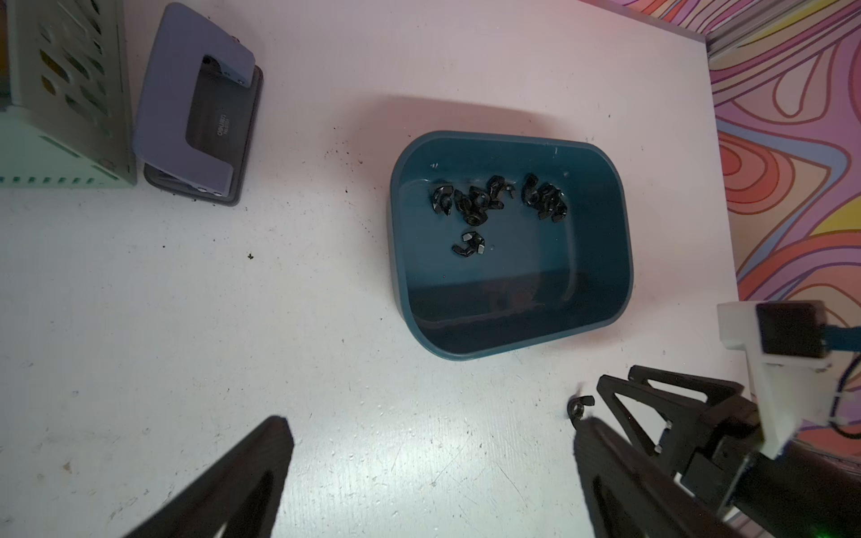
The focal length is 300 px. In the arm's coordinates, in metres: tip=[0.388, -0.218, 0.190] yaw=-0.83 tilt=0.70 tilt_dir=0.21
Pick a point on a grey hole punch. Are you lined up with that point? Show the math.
Grey hole punch: pixel (189, 70)
Going straight down, the gripper lands at: (350, 352)
Error right in the image ≈ -0.110 m
Error up in the image ≈ 0.173 m
Image right, in the arm's axes = (cos(yaw), sin(yaw)) = (cos(-0.83), sin(-0.83)) = (0.675, -0.738)
Image up, in the arm's axes = (-sin(yaw), cos(yaw)) = (0.738, 0.675)
Move = error right * image right + error up * image up = -0.110 * (0.675, -0.738) + 0.173 * (0.738, 0.675) = (0.053, 0.198) m
Target = tip + move = (0.388, -0.218) + (0.053, 0.198) = (0.441, -0.020) m
Length of the move = sqrt(0.053^2 + 0.198^2) = 0.205 m
Lined up (within 0.02 m)? 0.205 >= 0.02, so no
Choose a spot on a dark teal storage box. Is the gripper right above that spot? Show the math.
Dark teal storage box: pixel (548, 284)
Going straight down, the gripper lands at: (350, 352)
Error right in the image ≈ 0.218 m
Error up in the image ≈ 0.057 m
Image right, in the arm's axes = (cos(yaw), sin(yaw)) = (cos(-0.83), sin(-0.83)) = (0.675, -0.738)
Image up, in the arm's axes = (-sin(yaw), cos(yaw)) = (0.738, 0.675)
Move = error right * image right + error up * image up = 0.218 * (0.675, -0.738) + 0.057 * (0.738, 0.675) = (0.189, -0.122) m
Target = tip + move = (0.388, -0.218) + (0.189, -0.122) = (0.577, -0.340) m
Length of the move = sqrt(0.189^2 + (-0.122)^2) = 0.225 m
Lined up (within 0.02 m)? 0.225 >= 0.02, so no
